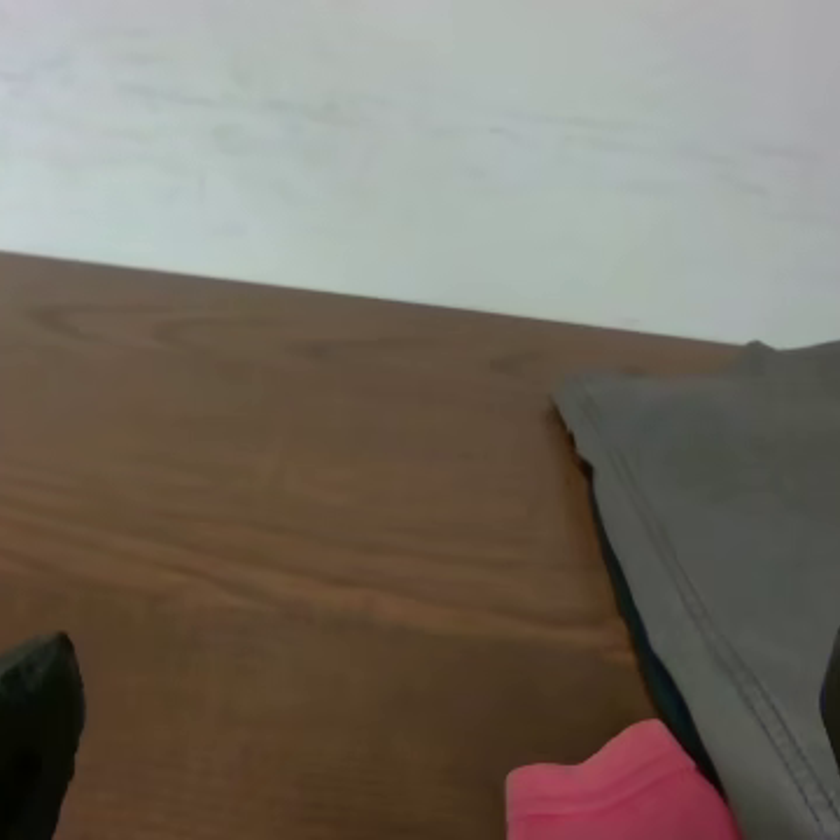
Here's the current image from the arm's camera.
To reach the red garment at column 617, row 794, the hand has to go right.
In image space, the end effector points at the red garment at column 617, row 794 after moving down.
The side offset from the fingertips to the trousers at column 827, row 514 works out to 182 mm right.
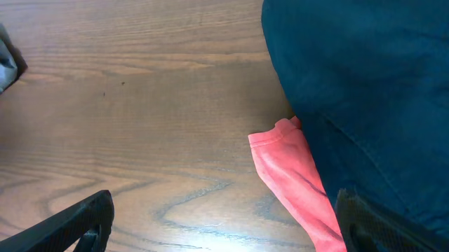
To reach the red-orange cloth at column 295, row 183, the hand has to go right.
